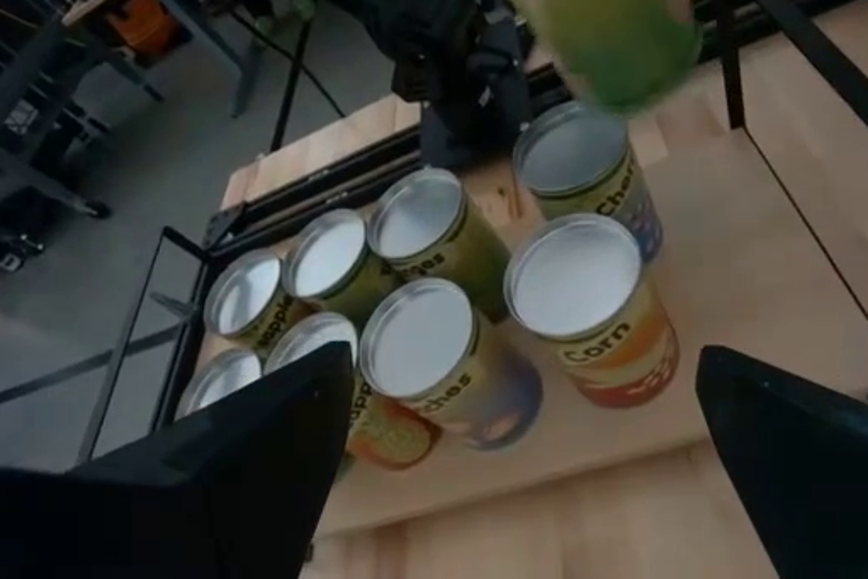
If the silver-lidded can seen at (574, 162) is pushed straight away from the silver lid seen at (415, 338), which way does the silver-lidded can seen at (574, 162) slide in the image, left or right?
Right.
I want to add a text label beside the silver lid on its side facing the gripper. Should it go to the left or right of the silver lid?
Right.
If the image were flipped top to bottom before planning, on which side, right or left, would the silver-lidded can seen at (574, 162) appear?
Right.
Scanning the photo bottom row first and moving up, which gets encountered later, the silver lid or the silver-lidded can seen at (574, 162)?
The silver-lidded can.
